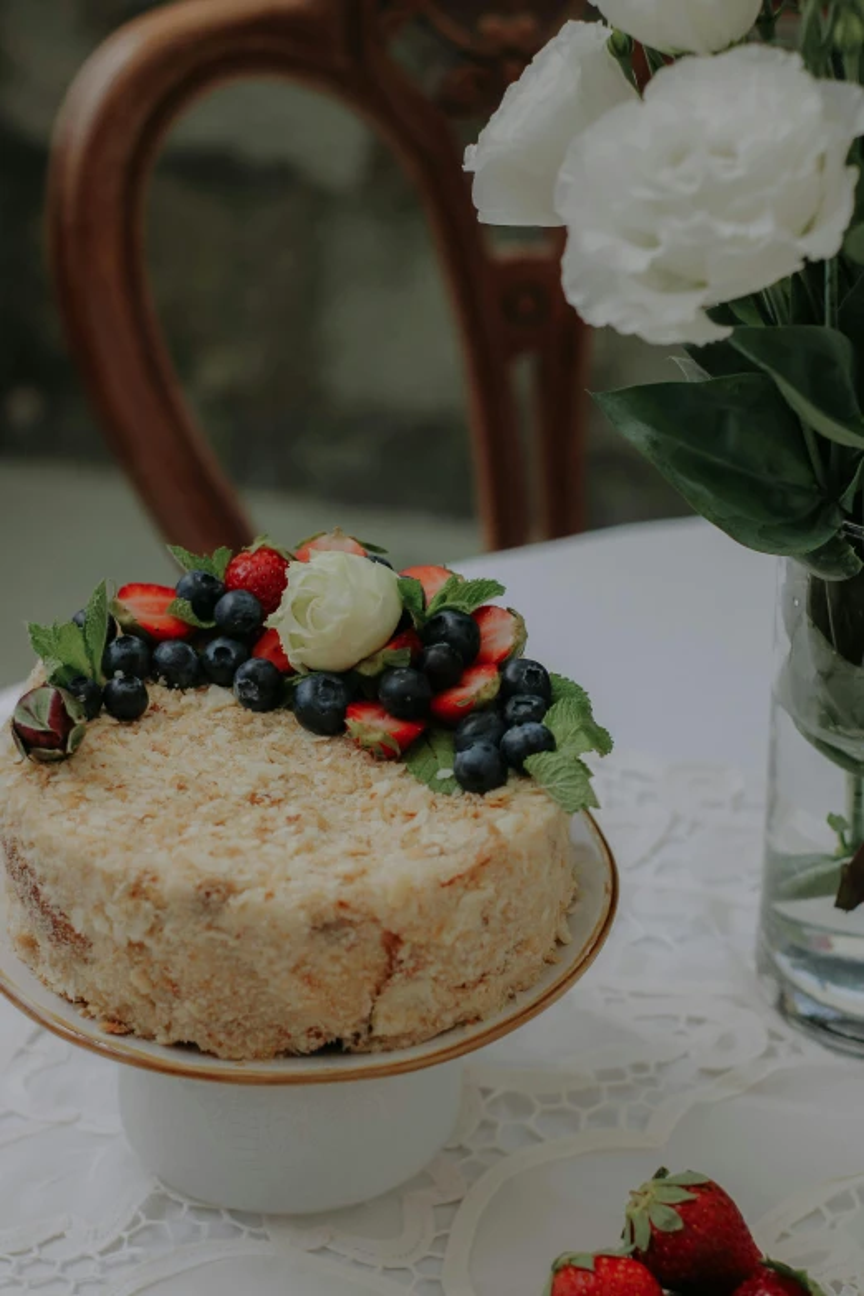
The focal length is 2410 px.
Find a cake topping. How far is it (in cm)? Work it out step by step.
Pixel: (326, 664)
Edge pixels: (33, 629), (590, 704)
Size in pixels = sqrt((590 - 33)**2 + (704 - 629)**2) = 562 px
Physical size ~ 18.1 cm
Depth = focal length * physical size / size in pixels = 2410 * 18.1 / 562 = 77.6 cm
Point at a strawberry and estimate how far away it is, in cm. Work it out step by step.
Pixel: (381, 730)
Edge pixels: (346, 715), (414, 742)
Size in pixels = sqrt((414 - 346)**2 + (742 - 715)**2) = 73 px
Physical size ~ 2.3 cm
Depth = focal length * physical size / size in pixels = 2410 * 2.3 / 73 = 75.9 cm
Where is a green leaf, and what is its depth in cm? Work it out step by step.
Pixel: (732, 457)
Edge pixels: (629, 388), (833, 533)
Size in pixels = sqrt((833 - 629)**2 + (533 - 388)**2) = 250 px
Physical size ~ 7.5 cm
Depth = focal length * physical size / size in pixels = 2410 * 7.5 / 250 = 72.3 cm
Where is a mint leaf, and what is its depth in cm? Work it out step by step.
Pixel: (96, 629)
Edge pixels: (95, 679), (101, 581)
Size in pixels = sqrt((101 - 95)**2 + (679 - 581)**2) = 98 px
Physical size ~ 3.2 cm
Depth = focal length * physical size / size in pixels = 2410 * 3.2 / 98 = 78.7 cm
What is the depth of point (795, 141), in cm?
60.9
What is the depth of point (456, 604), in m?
0.794
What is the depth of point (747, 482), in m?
0.723
